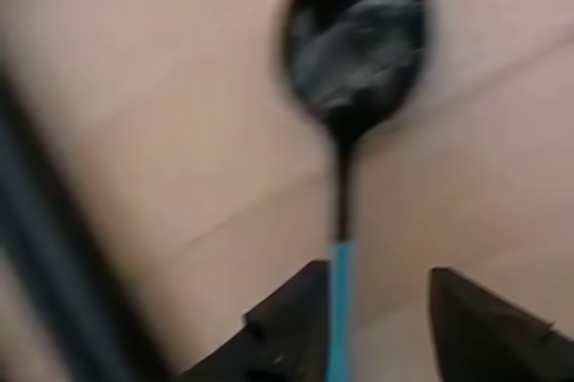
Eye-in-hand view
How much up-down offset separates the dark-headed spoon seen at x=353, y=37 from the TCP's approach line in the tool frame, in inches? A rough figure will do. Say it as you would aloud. Up: two inches.
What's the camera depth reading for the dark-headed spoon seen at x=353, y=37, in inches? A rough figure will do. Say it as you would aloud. Five inches.
